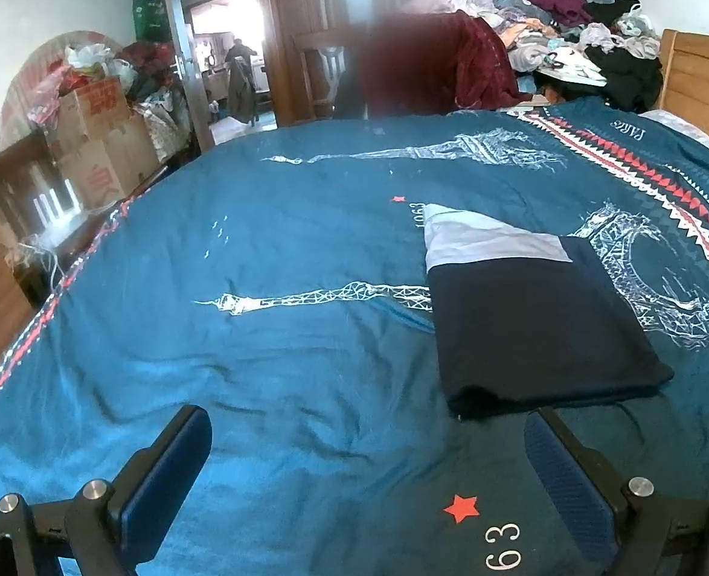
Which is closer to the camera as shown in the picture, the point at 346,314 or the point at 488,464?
the point at 488,464

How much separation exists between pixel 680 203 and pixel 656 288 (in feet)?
1.134

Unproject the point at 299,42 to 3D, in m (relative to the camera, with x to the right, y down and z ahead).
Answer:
(-0.332, -1.431, 1.810)

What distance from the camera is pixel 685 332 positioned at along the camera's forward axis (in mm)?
346

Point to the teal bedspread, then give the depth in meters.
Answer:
[252, 360], 0.421 meters

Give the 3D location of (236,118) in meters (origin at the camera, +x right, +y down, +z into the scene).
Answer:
(-1.475, -2.111, 4.111)

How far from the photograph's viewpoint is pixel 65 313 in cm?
52.3

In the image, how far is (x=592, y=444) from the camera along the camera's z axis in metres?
0.276

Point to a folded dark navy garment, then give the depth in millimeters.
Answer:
(536, 330), 376 millimeters

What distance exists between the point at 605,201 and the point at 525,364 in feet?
1.598

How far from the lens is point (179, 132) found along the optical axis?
205.1 cm

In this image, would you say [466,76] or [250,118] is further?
[250,118]

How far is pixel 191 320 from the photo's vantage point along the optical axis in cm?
48.8

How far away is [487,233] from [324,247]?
0.258 m

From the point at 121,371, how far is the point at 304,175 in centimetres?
61.8

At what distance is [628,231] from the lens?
510 mm

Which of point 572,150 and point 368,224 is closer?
point 368,224

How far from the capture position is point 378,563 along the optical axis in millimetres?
232

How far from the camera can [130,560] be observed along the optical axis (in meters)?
0.049
